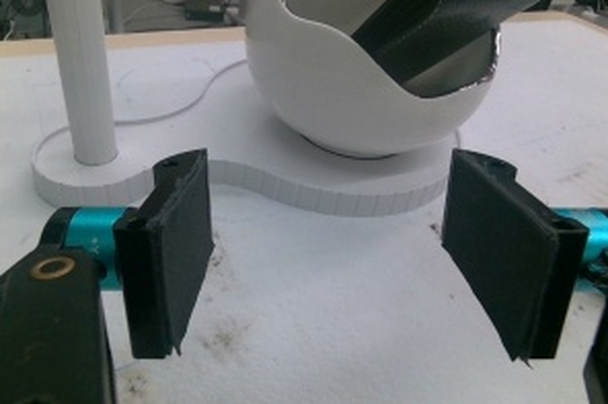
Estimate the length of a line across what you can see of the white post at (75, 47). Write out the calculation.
Real size ≈ 1.8 cm
Endpoints: (58, 50), (102, 43)
Size in the image = √((102 − 58)² + (50 − 43)²) = 45 px
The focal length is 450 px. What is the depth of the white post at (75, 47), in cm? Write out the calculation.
Distance = focal length × real size ÷ size in the image = 450 × 1.8 ÷ 45 = 18.0 cm
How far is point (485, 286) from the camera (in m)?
0.091
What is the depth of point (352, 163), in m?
0.248
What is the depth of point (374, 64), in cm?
18.7
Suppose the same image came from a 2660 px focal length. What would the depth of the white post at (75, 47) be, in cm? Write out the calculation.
Distance = focal length × real size ÷ size in the image = 2660 × 1.8 ÷ 45 = 106.4 cm
